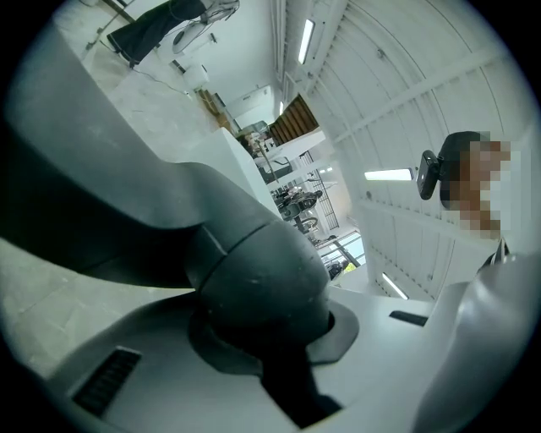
distance camera to the point at <276, 144> ... 14.5 feet.
distance between the point at <377, 281> and the point at <336, 132> ... 20.2 feet.
the point at <351, 177> z-depth ... 11.6 feet.
camera depth of the point at <282, 157> ... 13.2 feet.
extra camera distance the point at <377, 281> compared to the point at <367, 123> ... 8.1 feet.
